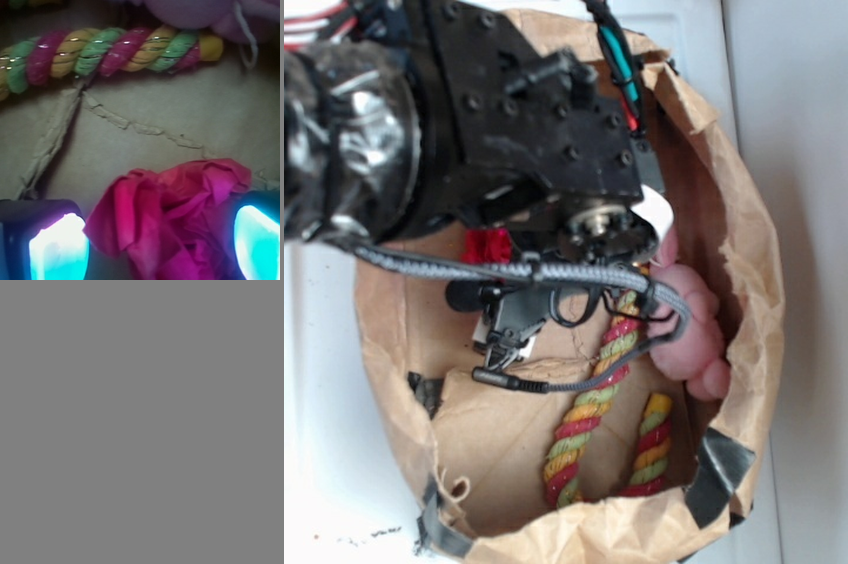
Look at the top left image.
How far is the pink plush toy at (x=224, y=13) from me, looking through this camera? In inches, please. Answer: 2.4
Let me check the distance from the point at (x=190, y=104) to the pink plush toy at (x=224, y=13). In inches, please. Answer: 1.5
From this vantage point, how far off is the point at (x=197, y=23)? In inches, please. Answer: 2.6
